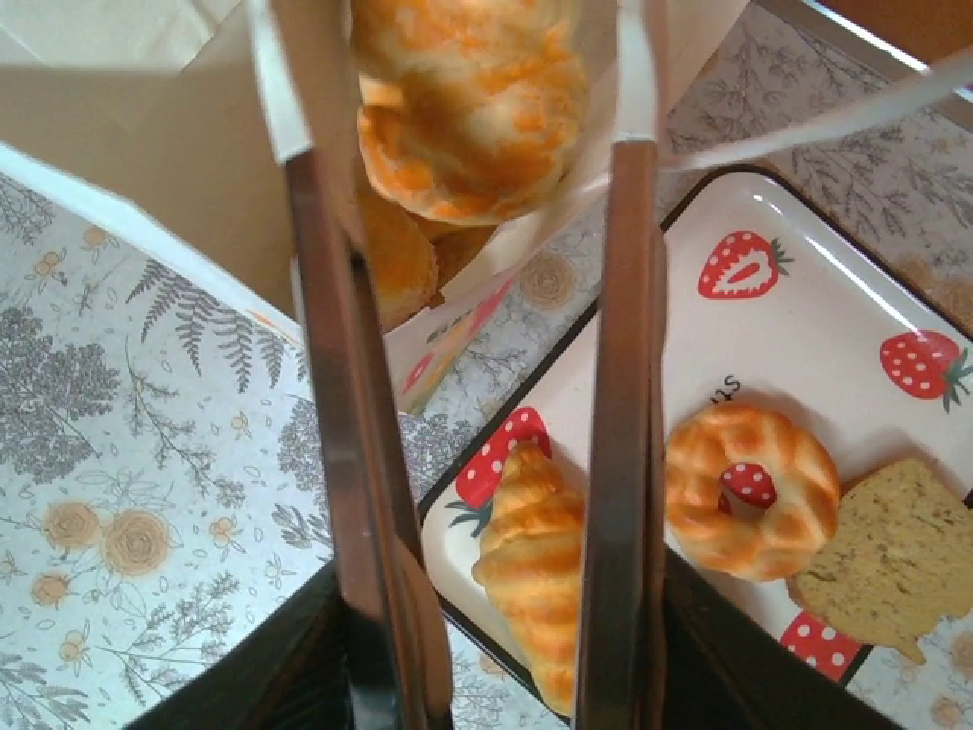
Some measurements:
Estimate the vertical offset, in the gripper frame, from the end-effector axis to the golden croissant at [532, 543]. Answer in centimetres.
15.5 centimetres down
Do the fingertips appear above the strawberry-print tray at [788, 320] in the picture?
no
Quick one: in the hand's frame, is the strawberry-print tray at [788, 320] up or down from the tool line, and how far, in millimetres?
76 millimetres down
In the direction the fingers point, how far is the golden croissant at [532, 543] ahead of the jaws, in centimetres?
17.2 centimetres
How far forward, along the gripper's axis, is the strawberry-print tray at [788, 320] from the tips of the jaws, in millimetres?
297 millimetres
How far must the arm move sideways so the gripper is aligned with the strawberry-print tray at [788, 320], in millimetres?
197 millimetres to the right
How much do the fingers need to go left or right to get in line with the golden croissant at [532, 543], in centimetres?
2.1 centimetres to the right
